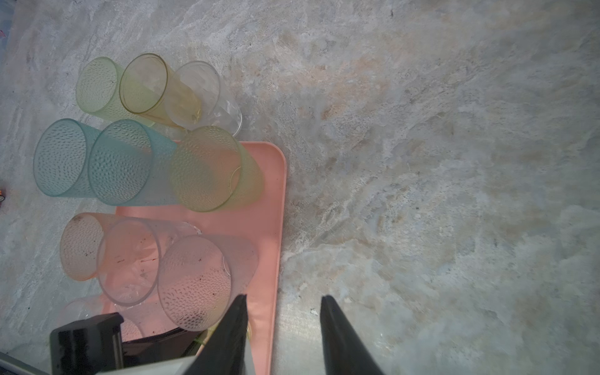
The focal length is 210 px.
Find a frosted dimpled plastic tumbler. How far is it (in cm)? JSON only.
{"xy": [63, 149], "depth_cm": 22.6}
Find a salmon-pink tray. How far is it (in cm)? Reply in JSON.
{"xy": [255, 222], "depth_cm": 28.3}
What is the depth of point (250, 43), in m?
0.32
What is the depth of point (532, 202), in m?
0.22
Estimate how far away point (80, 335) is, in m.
0.13
